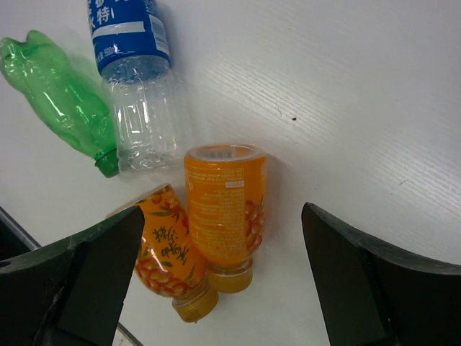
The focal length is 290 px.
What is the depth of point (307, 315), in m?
0.243
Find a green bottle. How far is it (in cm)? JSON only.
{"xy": [36, 68], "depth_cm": 26.7}
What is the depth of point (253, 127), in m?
0.253
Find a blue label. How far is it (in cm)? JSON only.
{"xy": [127, 28], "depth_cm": 23.1}
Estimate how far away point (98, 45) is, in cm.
23.8
